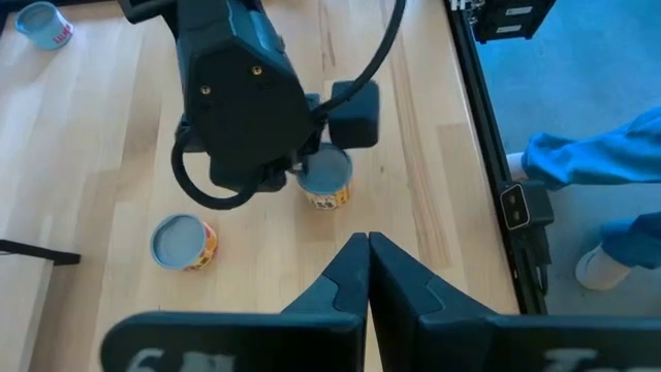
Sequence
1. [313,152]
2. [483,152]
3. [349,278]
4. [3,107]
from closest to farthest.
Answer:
[349,278] < [313,152] < [483,152] < [3,107]

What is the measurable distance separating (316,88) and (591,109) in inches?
52.81

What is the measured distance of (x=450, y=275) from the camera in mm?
371

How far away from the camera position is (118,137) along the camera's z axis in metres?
0.463

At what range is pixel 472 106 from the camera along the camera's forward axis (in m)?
0.442

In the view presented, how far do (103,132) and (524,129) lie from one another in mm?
1350

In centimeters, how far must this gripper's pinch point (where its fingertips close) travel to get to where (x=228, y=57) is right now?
10.3

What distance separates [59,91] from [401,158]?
51.5 centimetres

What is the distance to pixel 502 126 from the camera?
4.253 feet

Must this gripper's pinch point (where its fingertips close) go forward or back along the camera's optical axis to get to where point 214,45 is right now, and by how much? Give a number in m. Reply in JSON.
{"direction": "forward", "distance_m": 0.035}

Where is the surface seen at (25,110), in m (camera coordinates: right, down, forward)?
(-0.456, -0.117, 0.490)

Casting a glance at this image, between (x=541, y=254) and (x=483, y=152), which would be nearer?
(x=541, y=254)

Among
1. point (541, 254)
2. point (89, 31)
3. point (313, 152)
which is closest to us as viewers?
point (313, 152)

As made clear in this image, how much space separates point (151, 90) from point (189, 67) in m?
0.404

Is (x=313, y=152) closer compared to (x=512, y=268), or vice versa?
(x=313, y=152)

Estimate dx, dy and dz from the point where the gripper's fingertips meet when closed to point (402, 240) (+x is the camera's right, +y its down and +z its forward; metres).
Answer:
(0.070, 0.040, 0.278)

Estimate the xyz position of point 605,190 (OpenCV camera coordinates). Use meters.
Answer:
(0.977, 0.005, 1.185)

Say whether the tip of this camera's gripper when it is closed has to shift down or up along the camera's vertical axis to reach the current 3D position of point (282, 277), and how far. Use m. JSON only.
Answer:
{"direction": "down", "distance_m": 0.082}

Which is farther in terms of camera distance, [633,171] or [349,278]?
[633,171]

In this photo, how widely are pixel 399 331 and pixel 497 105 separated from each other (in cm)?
145.7

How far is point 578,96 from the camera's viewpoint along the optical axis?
1323mm

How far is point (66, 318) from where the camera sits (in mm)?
385

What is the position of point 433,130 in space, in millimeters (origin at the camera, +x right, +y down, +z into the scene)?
(129, -76, 432)

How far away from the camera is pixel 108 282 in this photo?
39.6 centimetres

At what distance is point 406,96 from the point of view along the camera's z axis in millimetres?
453

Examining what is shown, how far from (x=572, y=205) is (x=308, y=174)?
120.1 cm

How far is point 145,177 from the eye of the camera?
439mm
